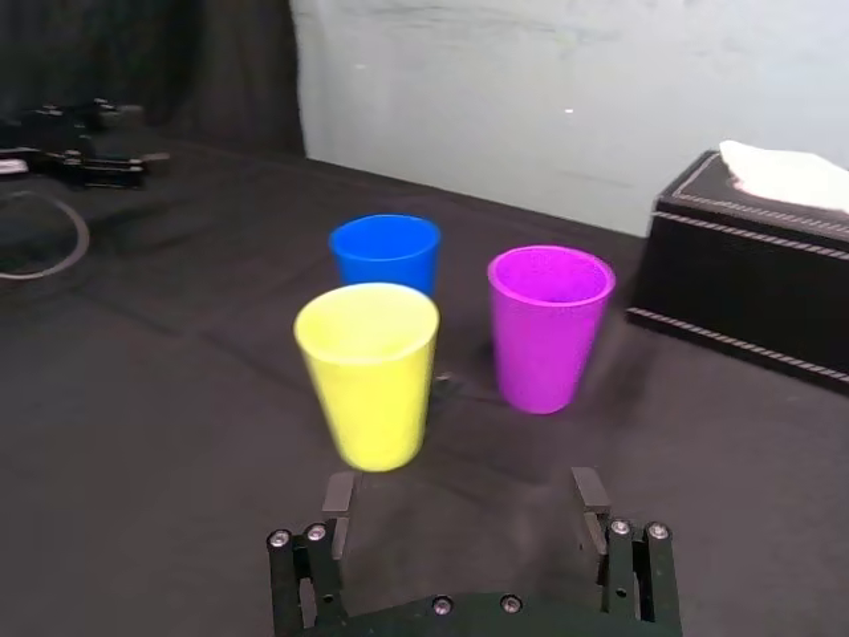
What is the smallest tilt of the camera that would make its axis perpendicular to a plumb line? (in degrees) 34 degrees
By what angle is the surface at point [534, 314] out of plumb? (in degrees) 6 degrees
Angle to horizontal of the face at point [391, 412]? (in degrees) 81 degrees
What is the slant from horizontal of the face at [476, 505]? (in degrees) 0 degrees
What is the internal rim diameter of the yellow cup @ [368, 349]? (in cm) 6 cm
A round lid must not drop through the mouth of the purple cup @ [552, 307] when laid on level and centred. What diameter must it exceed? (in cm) 6 cm
